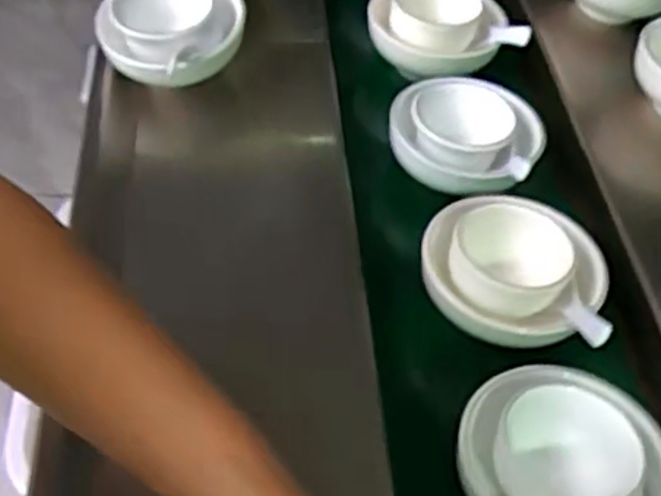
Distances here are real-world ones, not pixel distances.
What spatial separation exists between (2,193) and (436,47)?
1.512ft

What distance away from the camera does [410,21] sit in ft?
2.387

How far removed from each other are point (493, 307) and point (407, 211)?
0.476ft

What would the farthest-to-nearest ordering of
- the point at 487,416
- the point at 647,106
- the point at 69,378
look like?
the point at 647,106 > the point at 487,416 > the point at 69,378

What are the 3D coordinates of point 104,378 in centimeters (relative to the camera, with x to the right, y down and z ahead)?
(-9.1, 5.2, 33.1)

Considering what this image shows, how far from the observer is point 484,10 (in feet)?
2.432

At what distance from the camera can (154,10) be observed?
0.655 meters

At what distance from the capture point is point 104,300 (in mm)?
331

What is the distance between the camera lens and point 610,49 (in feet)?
2.531

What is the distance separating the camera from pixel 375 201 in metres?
0.708

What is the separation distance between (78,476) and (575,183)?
47.0 centimetres

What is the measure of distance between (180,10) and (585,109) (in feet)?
1.217

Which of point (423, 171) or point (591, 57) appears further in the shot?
point (591, 57)

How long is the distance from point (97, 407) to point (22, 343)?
0.042 meters

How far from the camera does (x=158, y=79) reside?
2.066 feet

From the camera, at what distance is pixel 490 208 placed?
57.4 cm

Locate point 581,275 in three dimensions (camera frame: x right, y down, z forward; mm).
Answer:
(161, 19, 564)

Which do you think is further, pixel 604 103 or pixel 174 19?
pixel 604 103

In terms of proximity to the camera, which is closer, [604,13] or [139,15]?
[139,15]

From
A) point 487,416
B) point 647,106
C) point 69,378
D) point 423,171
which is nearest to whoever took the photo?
point 69,378

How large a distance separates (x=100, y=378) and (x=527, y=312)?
0.302 m

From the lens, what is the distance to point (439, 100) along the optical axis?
2.239 ft

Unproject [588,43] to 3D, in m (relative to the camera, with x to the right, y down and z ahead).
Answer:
(0.233, -0.185, 0.802)
